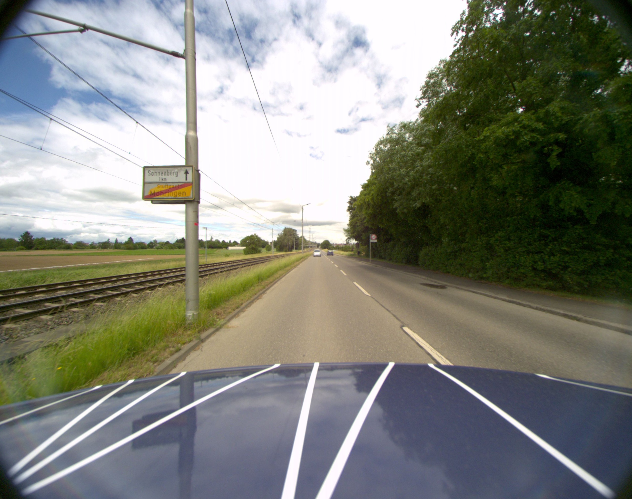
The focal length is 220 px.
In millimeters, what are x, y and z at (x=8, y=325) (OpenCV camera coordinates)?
(-6888, 1633, 4959)

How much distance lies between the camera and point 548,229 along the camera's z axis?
27.0 ft

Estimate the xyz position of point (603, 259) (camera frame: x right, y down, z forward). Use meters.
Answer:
(9.28, 0.23, 7.19)

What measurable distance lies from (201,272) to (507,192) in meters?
17.5

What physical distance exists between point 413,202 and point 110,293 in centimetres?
1585

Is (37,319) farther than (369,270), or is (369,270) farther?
(369,270)

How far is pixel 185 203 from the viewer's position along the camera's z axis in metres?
4.20

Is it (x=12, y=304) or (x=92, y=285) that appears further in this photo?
(x=92, y=285)

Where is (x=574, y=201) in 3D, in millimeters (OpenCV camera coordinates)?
(6805, -1326, 5871)

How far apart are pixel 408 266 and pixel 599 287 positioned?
1365 centimetres

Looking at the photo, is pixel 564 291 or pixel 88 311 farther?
pixel 564 291

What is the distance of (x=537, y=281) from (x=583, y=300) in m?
1.40

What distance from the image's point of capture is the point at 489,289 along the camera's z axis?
902cm

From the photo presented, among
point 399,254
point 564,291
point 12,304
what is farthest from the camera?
point 399,254

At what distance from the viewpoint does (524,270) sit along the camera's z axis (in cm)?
839

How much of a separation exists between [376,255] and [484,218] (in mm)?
25499

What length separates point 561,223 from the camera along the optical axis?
7.90m

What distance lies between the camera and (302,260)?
30946mm

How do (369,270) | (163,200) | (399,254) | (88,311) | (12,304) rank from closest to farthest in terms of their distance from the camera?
(163,200)
(88,311)
(12,304)
(369,270)
(399,254)

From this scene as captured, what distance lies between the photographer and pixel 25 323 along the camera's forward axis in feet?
17.3

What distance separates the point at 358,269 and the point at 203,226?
2451 cm

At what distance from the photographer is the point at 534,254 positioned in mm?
7918

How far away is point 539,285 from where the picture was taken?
26.6 ft
